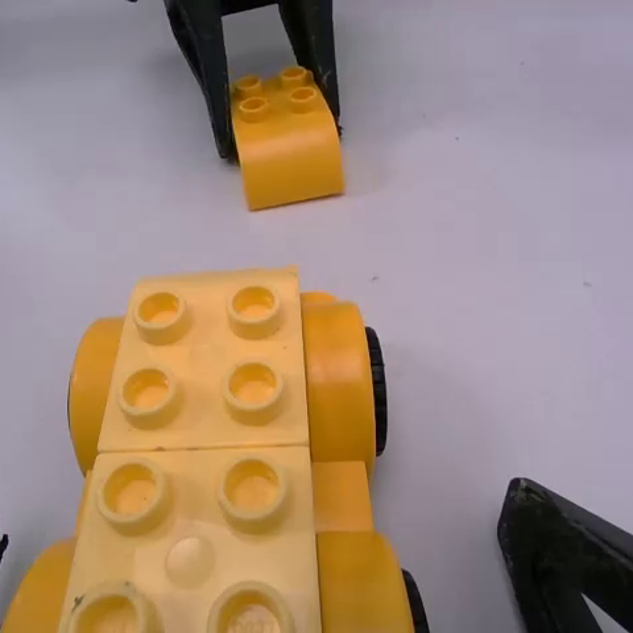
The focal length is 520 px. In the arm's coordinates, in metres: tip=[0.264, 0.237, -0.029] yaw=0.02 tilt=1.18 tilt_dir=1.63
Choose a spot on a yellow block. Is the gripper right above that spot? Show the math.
Yellow block: at (284, 121)
Where the gripper would land: (249, 512)
Offset right in the image ≈ 0.013 m
Offset up in the image ≈ 0.120 m
Image right, in the arm's axes = (cos(yaw), sin(yaw)) = (cos(0.02), sin(0.02)) = (1.000, 0.020)
Image up, in the arm's axes = (-sin(yaw), cos(yaw)) = (-0.020, 1.000)
Move = offset right × image right + offset up × image up = 0.013 × (1.000, 0.020) + 0.120 × (-0.020, 1.000) = (0.011, 0.120) m
New position = tip + move = (0.264, 0.237) + (0.011, 0.120) = (0.275, 0.357) m
Distance to move = √(0.011² + 0.120²) = 0.121 m
Lined up (within 0.02 m)? 0.121 ≥ 0.02, so no
